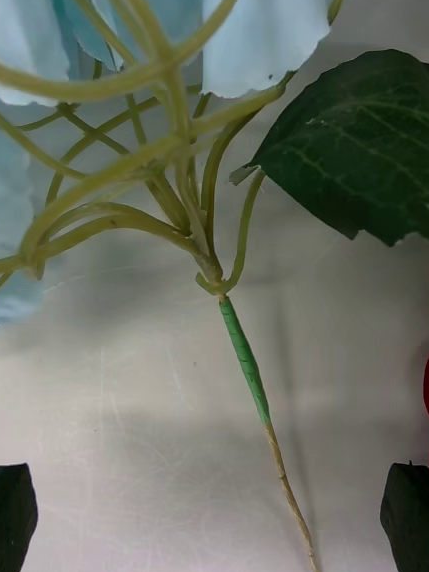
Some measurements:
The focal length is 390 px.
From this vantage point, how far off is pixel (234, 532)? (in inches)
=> About 6.3 in from the camera.
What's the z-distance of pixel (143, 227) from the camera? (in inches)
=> 4.5 in or so.
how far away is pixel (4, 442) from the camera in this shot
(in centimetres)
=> Pixel (4, 442) sits about 14.8 cm away.
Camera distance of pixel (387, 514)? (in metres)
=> Around 0.101 m.
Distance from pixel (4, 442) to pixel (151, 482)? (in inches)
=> About 2.3 in, straight-line.
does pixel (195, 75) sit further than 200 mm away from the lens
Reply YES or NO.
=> NO
